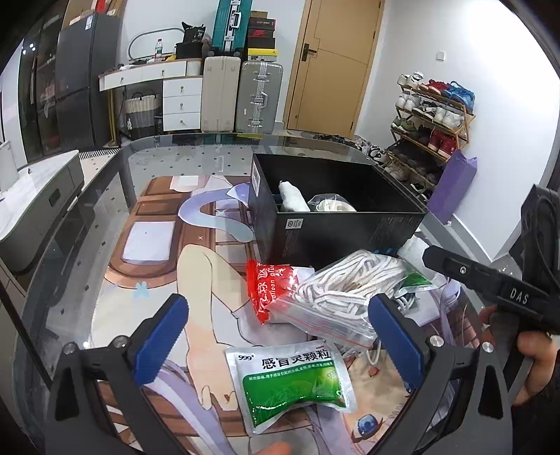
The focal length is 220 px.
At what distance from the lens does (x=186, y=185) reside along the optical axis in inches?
11.70

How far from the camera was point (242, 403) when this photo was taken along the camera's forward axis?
4.23 inches

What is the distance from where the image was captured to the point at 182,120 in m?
1.553

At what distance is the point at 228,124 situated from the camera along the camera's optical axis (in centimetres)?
168.4

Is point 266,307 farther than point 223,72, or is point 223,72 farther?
point 223,72

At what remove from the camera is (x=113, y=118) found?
1.421 metres

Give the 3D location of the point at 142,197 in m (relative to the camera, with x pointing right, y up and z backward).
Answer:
(-0.194, 0.050, -0.259)

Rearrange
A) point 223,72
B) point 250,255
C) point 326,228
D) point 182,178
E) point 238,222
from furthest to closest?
1. point 223,72
2. point 182,178
3. point 238,222
4. point 250,255
5. point 326,228

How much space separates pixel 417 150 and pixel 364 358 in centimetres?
186.3

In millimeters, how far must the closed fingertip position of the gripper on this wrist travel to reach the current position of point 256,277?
45

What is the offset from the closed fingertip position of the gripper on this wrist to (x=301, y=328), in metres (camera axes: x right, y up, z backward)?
(0.016, -0.031, -0.008)

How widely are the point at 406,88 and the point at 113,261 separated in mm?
2045

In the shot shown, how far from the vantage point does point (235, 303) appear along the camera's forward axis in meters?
0.173

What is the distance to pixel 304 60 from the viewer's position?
1723 millimetres

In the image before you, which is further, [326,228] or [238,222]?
[238,222]

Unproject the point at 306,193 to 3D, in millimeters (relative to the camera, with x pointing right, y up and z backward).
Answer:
(37, 52, -283)

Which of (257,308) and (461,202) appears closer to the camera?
(257,308)

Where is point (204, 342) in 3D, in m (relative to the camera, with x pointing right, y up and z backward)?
(-0.056, -0.083, -0.141)

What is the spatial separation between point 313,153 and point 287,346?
573mm

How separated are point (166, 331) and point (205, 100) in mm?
1895

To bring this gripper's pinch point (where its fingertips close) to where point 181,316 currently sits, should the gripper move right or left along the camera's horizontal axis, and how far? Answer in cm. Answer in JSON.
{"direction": "left", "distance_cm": 4.8}

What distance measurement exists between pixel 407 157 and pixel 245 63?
4.994 feet

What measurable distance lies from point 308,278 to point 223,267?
0.085 m

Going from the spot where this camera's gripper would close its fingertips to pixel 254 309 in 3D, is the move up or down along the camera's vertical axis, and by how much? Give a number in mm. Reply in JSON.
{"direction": "down", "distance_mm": 30}

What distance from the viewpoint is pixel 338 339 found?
0.128m

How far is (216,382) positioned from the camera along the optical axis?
4.71 inches

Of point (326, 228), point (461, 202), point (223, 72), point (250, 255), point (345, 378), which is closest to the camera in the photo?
point (345, 378)
